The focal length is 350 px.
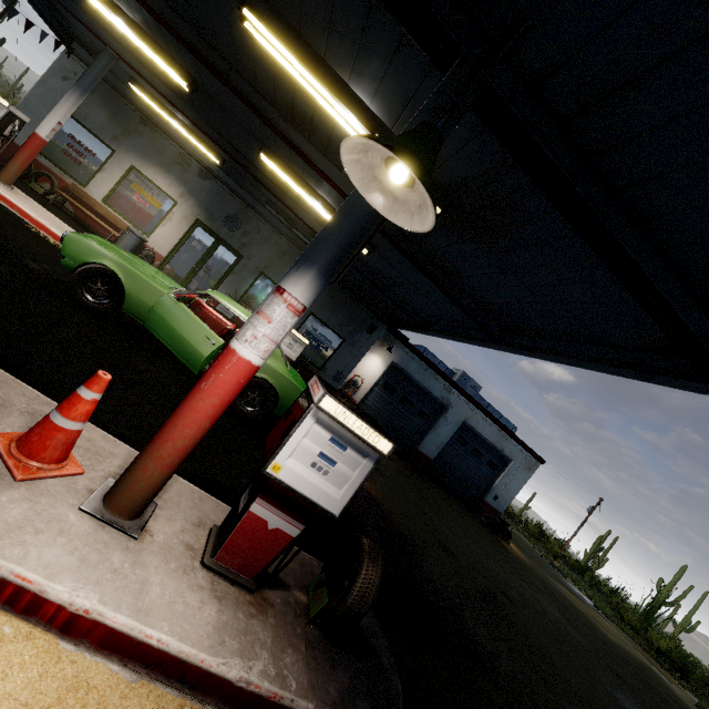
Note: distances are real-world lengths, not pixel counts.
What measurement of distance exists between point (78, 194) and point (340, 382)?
10707 mm

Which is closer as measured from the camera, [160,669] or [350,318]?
[160,669]

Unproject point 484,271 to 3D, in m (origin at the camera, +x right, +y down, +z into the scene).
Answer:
(1.95, -1.24, 5.31)

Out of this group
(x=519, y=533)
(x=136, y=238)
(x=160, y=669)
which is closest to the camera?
(x=160, y=669)

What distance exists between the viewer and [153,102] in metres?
9.92

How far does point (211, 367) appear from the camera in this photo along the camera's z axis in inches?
94.9

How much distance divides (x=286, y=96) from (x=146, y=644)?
19.6ft

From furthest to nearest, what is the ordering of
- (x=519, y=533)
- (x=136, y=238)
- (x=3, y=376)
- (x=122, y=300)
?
(x=519, y=533), (x=136, y=238), (x=122, y=300), (x=3, y=376)

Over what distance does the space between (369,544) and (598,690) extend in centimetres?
818

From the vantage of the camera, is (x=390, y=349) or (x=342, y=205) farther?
(x=390, y=349)

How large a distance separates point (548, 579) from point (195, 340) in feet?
69.6

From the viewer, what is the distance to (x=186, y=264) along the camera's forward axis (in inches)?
491

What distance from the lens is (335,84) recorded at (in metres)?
3.85

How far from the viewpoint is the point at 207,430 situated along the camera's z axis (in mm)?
2459

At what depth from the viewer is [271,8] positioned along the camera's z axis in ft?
11.9

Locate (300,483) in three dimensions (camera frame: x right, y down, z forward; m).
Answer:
(-0.38, 0.91, 2.49)

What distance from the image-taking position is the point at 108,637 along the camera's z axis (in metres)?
1.83

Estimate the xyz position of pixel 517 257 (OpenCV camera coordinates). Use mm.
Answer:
(2027, -1203, 4398)

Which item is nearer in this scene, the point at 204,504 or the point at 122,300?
the point at 204,504

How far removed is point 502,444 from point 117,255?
1694cm

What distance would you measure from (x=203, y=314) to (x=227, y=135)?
4277mm

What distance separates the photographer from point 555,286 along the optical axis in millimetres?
4367

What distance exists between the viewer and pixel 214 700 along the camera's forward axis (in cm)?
201
